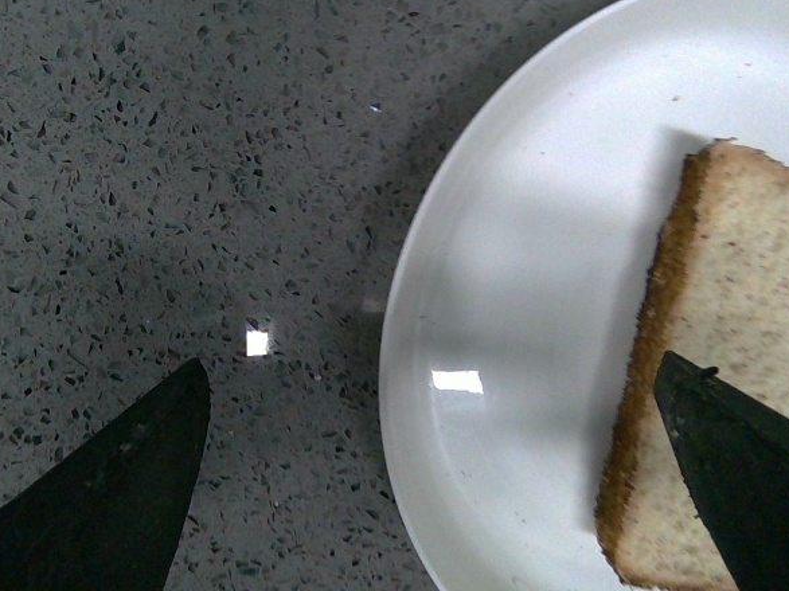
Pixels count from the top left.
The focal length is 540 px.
Q1. Work out how far left or right the bread is from the claw. (Unit: millimeters) Format: JSON Positive means right.
A1. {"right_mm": 72}

Q2. The distance from the gripper fingertips to the plate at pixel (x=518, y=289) is what? (Unit: millimeters) Format: JSON
A2. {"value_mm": 42}

Q3. What's the approach distance from the fingertips to the bread? (Unit: millimeters) Format: JSON
A3. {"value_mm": 26}

